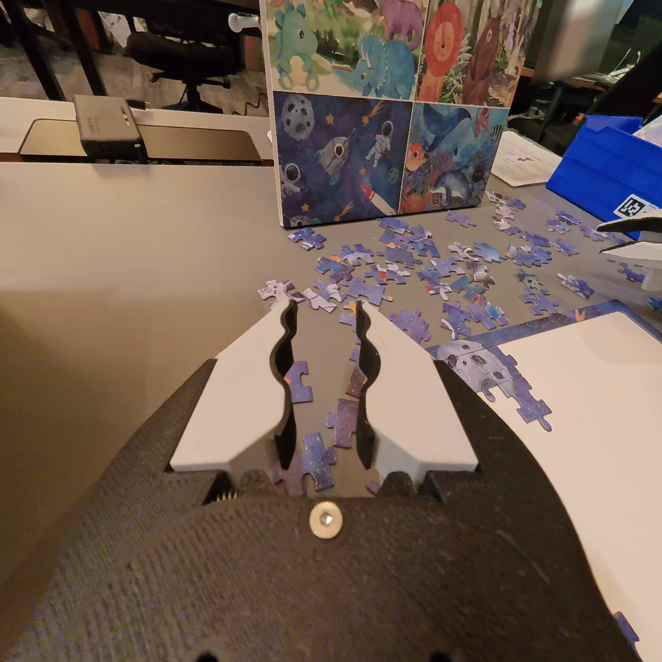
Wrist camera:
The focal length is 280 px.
i need the depth for the surface at (x=285, y=445)
Answer in millimeters. Answer in JSON.
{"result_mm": 71}
How far is the surface at (x=82, y=642) from me, looking through this camera (millimeters)? Answer in JSON.
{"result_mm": 38}
What's the depth of the surface at (x=66, y=197) in this frame (millimeters)? Answer in JSON.
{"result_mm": 264}
